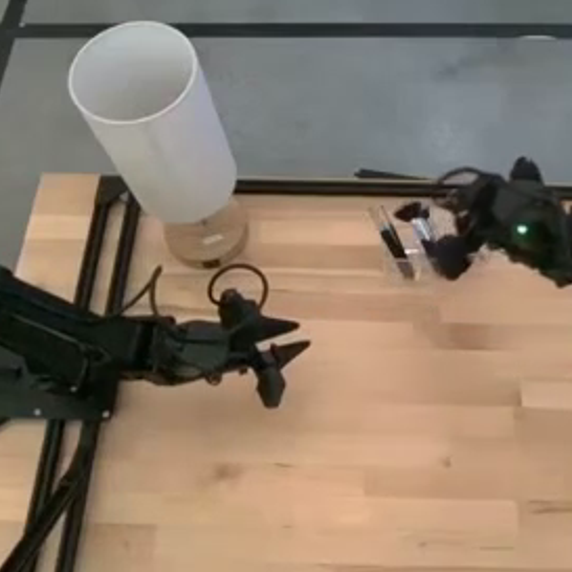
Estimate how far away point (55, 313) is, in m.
0.76
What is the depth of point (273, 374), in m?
0.87
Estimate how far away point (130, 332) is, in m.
0.83
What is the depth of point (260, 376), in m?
0.87
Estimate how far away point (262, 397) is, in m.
0.88
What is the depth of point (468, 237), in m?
0.88
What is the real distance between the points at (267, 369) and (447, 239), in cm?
28.8
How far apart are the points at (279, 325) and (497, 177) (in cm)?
36.9
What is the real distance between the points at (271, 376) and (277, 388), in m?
0.02
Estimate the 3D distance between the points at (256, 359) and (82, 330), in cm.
22.7
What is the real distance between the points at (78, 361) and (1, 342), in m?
0.11
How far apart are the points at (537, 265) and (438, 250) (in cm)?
12.6
